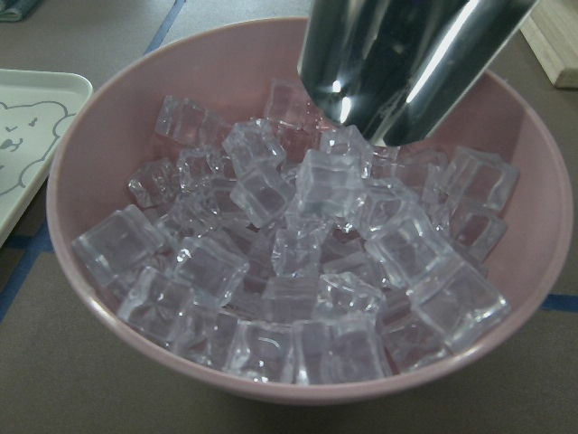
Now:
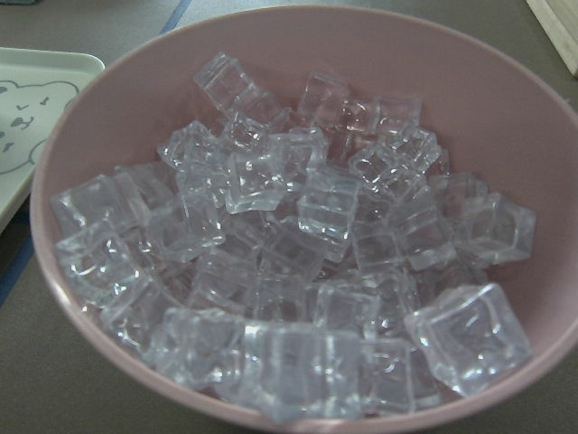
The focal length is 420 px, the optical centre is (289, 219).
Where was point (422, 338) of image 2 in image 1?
moved
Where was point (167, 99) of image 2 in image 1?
[153, 127]
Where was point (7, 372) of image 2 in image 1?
[4, 398]
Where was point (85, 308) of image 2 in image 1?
moved
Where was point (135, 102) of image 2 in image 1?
[122, 133]
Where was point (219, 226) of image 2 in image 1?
moved
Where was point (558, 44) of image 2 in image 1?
[538, 53]
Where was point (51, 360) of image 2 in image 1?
[47, 384]
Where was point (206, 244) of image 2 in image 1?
moved
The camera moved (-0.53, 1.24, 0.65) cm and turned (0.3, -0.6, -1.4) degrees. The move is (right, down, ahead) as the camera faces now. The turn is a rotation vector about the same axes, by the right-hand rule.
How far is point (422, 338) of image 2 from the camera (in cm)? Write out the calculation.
Same point in image 1: it moved, so can't triangulate
Depth ≈ 12.2 cm
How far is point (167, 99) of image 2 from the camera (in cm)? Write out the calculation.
Same point in image 1: (153, 127)
Lens distortion: small
With the camera's turn undone = (153, 127) rotated by (-0.3, 0.6, 1.4) degrees = (160, 126)
Shift in y = 126 − 99 = 27 px
Pixels from centre = 126 − 219 = -93 px
Depth = (focal length × move down − pixels from centre × move ahead) / shift = (420 × 1.24 − (-93) × 0.65) / 27 = (520.8 − (-60.45)) / 27 = 581.25 / 27 = 21.5 cm
